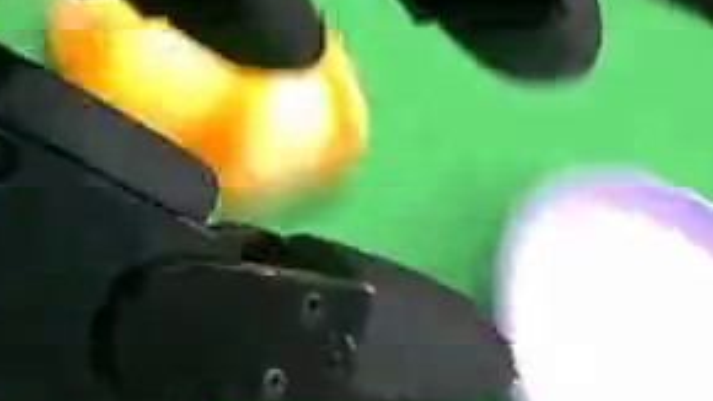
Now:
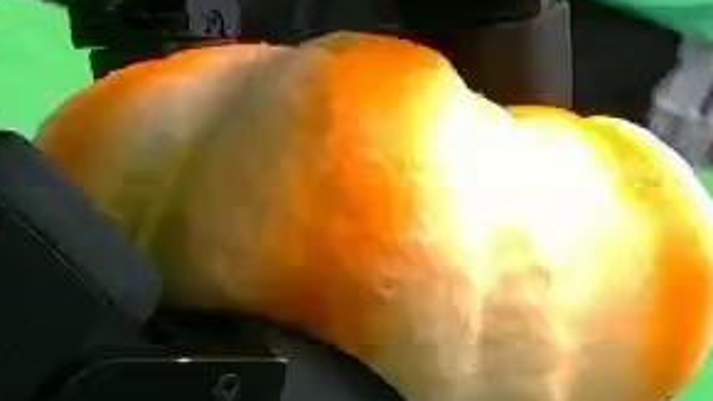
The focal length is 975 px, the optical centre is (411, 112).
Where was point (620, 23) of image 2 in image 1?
out of view
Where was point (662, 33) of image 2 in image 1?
out of view
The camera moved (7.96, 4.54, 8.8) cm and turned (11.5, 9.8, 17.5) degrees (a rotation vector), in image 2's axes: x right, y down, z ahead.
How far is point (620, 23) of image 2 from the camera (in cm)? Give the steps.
In image 1: out of view, so can't triangulate
Estimated depth ≈ 94.5 cm
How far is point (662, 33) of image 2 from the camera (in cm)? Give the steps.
In image 1: out of view, so can't triangulate
Estimated depth ≈ 95.2 cm
